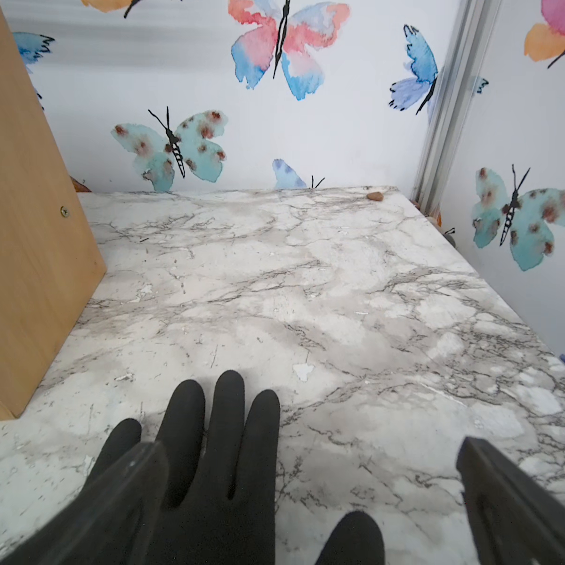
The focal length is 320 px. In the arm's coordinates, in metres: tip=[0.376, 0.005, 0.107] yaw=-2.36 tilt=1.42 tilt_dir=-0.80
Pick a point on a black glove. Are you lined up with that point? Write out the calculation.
Black glove: pixel (210, 440)
Spot straight below the gripper: below the picture
Offset right in the picture: about -0.045 m
Offset up in the picture: about 0.045 m
Picture right, in the arm's axes = (cos(yaw), sin(yaw)) = (cos(-2.36), sin(-2.36)) = (-0.710, -0.704)
Picture up, in the arm's axes = (-sin(yaw), cos(yaw)) = (0.704, -0.710)
Move = offset right * picture right + offset up * picture up = -0.045 * (-0.710, -0.704) + 0.045 * (0.704, -0.710) = (0.064, 0.000) m
Goal = tip + move = (0.376, 0.005) + (0.064, 0.000) = (0.440, 0.005) m
Distance to move = sqrt(0.064^2 + 0.000^2) = 0.064 m
Lined up (within 0.02 m)? 0.064 >= 0.02, so no
